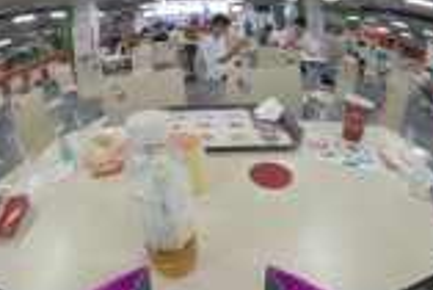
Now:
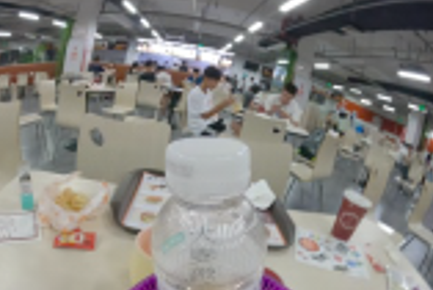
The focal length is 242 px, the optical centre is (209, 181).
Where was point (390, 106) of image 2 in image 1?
[406, 32]
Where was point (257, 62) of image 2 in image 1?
[267, 3]
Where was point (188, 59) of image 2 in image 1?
[198, 13]
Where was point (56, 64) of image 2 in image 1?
[66, 51]
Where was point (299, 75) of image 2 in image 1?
[310, 10]
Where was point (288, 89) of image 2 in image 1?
[298, 24]
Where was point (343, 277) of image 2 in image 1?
[354, 171]
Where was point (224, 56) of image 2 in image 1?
[233, 3]
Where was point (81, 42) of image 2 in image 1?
[85, 24]
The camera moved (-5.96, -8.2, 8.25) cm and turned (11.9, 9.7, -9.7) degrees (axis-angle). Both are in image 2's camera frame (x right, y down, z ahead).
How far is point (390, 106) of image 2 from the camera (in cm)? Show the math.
Match in image 1: (406, 32)
Lens distortion: too large to triangulate
Estimated depth: about 584.7 cm
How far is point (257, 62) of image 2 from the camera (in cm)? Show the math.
Match in image 1: (267, 3)
Lens distortion: too large to triangulate
Estimated depth: about 732.2 cm
